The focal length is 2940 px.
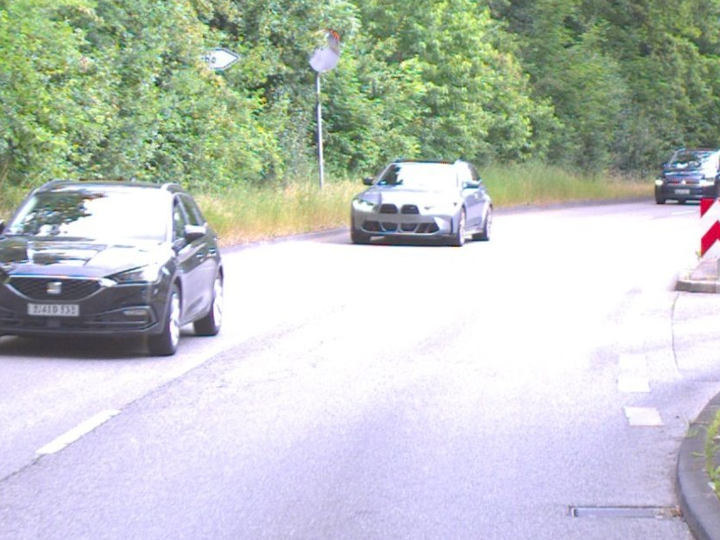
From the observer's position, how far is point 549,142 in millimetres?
71344

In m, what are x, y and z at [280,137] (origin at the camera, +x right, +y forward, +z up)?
(-1.34, 49.61, 2.22)

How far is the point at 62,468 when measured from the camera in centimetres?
1597

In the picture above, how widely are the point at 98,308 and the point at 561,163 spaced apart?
51083 mm

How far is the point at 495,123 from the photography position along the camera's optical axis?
66514 millimetres

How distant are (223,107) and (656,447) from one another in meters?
28.5

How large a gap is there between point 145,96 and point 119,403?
879 inches

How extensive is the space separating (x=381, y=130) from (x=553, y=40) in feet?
68.7

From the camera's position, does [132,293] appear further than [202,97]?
No

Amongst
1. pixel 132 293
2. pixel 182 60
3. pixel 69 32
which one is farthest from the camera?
pixel 182 60

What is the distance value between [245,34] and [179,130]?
8446 millimetres

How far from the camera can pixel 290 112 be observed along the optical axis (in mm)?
51159

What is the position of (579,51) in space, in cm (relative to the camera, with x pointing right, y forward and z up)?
(597, 8023, 592)

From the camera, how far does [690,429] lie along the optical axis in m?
19.3

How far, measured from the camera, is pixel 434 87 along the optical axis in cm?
6185

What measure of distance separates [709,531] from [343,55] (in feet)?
138

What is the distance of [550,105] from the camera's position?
72.2 meters

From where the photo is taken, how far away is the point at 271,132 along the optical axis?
4926 centimetres

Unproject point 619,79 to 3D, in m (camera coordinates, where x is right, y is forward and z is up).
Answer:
(7.00, 79.77, 5.13)

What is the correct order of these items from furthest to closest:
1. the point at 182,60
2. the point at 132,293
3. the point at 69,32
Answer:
the point at 182,60 > the point at 69,32 > the point at 132,293

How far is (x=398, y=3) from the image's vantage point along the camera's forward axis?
2537 inches

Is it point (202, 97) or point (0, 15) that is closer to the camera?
point (0, 15)
